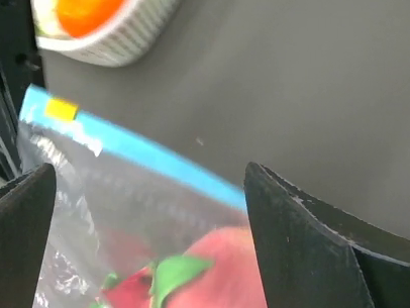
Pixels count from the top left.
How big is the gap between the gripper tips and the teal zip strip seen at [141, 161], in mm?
The separation between the fingertips and the teal zip strip seen at [141, 161] measures 48 mm.
